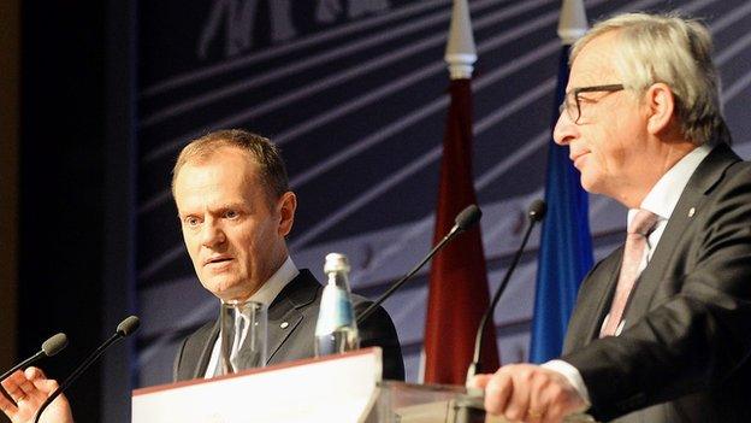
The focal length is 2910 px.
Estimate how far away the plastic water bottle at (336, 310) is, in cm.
571.9
